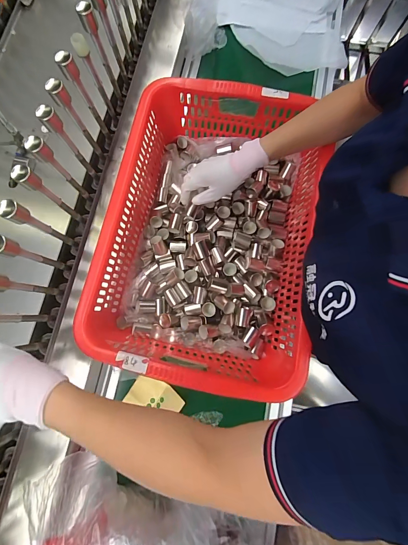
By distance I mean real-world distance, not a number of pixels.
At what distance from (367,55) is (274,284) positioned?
178.9cm

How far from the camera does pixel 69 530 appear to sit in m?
0.419

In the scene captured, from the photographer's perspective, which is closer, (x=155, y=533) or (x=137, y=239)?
(x=155, y=533)

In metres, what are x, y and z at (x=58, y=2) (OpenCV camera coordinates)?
(-0.528, -0.985, 0.923)

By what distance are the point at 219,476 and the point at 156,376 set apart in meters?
0.181

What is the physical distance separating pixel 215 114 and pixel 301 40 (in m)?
0.399

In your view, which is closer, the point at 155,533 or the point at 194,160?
the point at 155,533

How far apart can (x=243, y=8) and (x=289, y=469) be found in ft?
3.273

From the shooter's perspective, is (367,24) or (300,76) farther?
(367,24)

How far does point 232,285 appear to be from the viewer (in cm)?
54.6

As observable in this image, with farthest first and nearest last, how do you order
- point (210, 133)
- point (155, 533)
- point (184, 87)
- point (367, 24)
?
point (367, 24), point (210, 133), point (184, 87), point (155, 533)

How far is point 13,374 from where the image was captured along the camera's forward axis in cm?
30.9

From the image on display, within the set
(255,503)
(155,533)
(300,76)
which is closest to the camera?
(255,503)

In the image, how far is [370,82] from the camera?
352 millimetres

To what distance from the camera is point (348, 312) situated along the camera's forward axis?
254 mm

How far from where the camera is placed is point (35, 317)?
504mm

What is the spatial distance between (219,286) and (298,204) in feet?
0.718

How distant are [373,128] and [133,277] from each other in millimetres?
451

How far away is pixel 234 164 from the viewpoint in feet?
1.578

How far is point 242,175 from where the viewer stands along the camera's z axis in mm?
488

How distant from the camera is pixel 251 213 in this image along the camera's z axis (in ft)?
1.963

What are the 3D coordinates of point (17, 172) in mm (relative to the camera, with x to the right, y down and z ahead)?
(-260, -141, 376)

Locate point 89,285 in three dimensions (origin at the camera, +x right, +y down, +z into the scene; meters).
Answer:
(-0.185, 0.018, 0.454)
